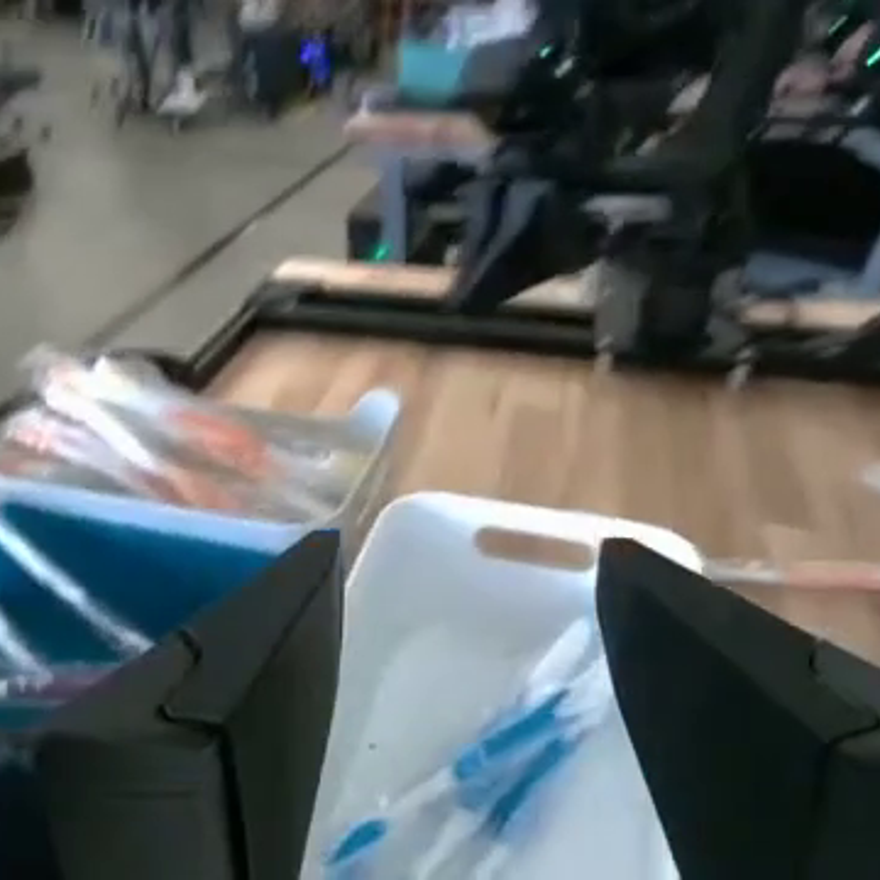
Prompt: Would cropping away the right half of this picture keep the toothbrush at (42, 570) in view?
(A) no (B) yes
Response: B

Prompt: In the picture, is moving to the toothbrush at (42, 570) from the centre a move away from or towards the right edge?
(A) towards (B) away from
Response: B

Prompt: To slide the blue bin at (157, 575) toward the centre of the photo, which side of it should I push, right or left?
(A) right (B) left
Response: B

